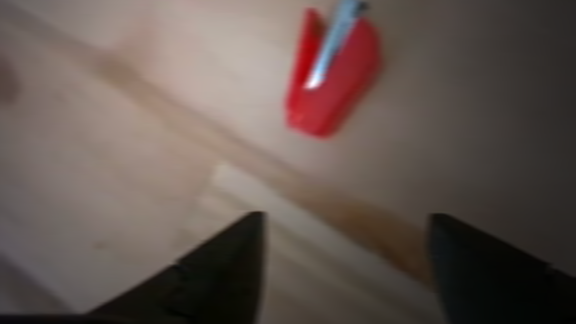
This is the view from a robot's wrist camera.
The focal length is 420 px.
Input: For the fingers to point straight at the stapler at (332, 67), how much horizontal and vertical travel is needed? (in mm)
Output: 4 mm to the left, then 40 mm up
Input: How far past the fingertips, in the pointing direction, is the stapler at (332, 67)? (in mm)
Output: 34 mm
